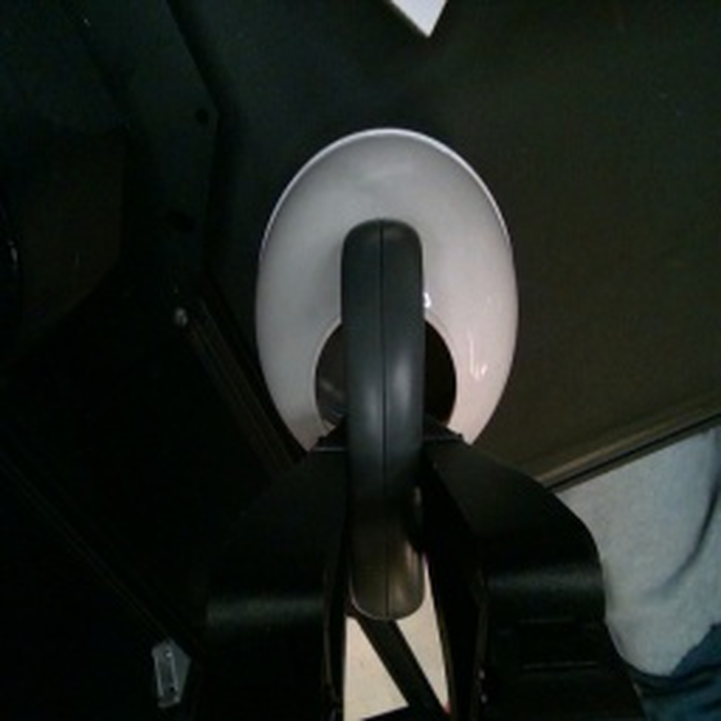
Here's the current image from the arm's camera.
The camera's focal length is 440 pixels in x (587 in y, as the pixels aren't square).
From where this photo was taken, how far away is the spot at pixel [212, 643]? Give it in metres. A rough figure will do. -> 0.07 m
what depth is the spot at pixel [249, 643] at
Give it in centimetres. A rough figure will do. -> 7 cm
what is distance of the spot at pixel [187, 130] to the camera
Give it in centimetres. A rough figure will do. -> 21 cm
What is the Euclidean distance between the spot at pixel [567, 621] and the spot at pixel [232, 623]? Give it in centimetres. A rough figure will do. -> 5 cm
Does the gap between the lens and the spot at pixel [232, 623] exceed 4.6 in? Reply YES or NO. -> NO
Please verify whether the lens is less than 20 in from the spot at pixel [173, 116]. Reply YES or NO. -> YES
